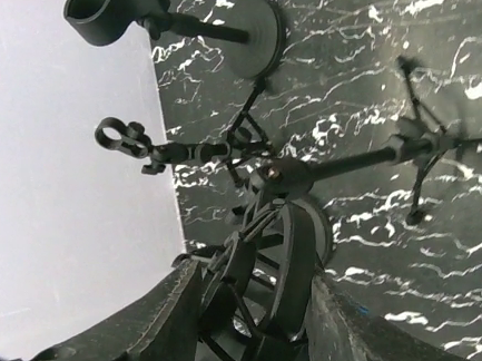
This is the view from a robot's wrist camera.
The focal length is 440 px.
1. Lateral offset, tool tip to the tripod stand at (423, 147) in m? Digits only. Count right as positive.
0.144
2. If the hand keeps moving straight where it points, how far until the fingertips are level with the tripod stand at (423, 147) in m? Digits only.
0.206
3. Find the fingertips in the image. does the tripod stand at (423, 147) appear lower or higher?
higher
